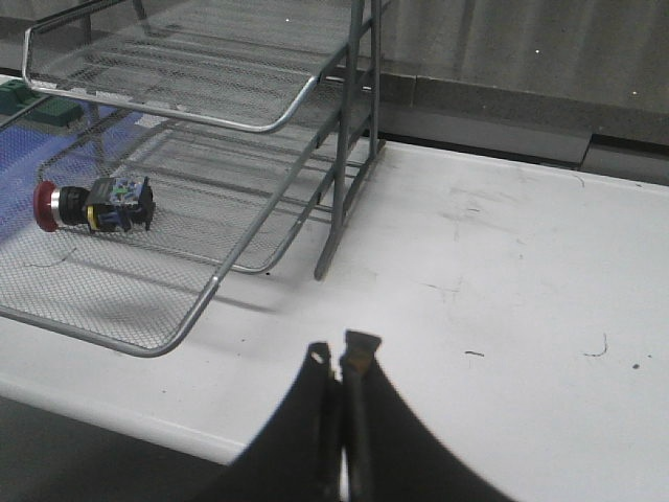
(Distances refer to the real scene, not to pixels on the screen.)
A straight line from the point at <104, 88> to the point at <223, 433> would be 11.6 in long.
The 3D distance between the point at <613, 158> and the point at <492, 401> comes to 16.1 in.
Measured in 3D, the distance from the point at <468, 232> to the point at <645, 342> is 7.5 in.
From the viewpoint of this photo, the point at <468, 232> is 21.9 in away.
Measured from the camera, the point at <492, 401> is 15.3 in away.
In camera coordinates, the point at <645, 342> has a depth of 17.4 in.
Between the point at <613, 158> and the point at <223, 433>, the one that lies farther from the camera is the point at <613, 158>.
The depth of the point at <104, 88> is 17.0 in.
